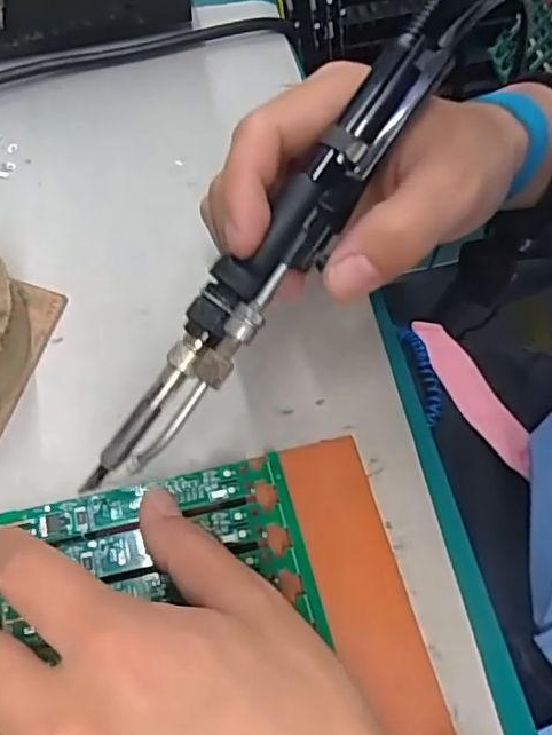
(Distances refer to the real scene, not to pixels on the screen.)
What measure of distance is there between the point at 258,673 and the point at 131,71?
1.004 ft

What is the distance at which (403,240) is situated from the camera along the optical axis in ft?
0.71

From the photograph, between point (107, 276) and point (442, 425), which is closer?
point (107, 276)

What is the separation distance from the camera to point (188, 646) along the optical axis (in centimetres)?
17.9

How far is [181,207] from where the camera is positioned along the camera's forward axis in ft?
1.03

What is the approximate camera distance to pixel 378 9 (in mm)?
750

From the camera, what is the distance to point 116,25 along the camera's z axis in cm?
33.6

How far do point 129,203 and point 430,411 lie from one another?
0.940 feet

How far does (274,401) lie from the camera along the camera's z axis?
287 millimetres

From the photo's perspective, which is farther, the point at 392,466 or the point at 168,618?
the point at 392,466

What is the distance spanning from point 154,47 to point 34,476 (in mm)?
241

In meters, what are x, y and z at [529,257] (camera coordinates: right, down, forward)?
(0.119, -0.055, 0.329)

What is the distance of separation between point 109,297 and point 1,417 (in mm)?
73

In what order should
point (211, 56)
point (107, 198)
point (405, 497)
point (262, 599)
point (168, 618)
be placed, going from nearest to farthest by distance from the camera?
point (168, 618) → point (262, 599) → point (405, 497) → point (107, 198) → point (211, 56)

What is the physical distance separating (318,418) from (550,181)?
0.16 metres

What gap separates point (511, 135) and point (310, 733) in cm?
22.6

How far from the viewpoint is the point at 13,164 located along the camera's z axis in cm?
31.9

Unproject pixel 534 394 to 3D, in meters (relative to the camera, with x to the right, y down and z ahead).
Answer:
(0.204, 0.018, 0.566)

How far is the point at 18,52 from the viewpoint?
33.0 centimetres

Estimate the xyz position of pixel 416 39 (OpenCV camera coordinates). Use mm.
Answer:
(46, -110, 218)

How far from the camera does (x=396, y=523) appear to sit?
10.76 inches

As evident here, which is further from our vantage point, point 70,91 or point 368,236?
point 70,91

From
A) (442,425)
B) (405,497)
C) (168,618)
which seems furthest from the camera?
(442,425)
